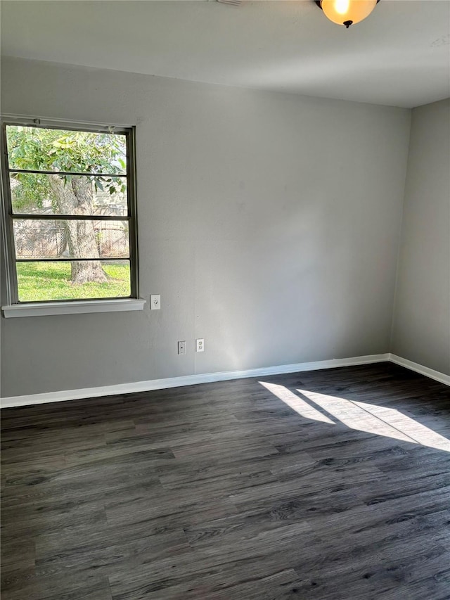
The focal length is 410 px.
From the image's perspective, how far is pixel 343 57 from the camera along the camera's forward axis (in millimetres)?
2709

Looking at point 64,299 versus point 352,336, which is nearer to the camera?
point 64,299

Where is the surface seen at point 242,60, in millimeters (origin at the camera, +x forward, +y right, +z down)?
(2793, 121, -1615)

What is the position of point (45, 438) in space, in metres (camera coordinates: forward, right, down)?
(2.71, -1.18, 0.91)

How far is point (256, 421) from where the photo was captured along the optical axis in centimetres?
299

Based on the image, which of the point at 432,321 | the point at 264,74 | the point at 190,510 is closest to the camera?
the point at 190,510

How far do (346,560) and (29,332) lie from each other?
254 cm

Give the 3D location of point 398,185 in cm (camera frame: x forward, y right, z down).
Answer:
(413, 173, -115)

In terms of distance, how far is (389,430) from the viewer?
9.51 feet

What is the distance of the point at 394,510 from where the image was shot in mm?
2092

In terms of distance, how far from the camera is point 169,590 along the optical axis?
5.28ft

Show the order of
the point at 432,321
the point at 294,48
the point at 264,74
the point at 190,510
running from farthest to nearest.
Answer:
the point at 432,321
the point at 264,74
the point at 294,48
the point at 190,510

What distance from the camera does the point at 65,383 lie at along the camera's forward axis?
10.7 ft

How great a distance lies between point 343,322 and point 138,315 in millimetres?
2053

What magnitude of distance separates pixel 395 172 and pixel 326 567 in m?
3.59

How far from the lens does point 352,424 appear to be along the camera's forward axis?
2.98m

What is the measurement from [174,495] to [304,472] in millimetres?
760

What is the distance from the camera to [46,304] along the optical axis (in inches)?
122

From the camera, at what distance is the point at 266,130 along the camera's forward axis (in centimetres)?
353

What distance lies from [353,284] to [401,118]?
1665 mm

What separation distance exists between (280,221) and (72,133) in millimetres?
1840

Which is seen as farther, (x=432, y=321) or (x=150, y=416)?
(x=432, y=321)

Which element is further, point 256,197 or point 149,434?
point 256,197
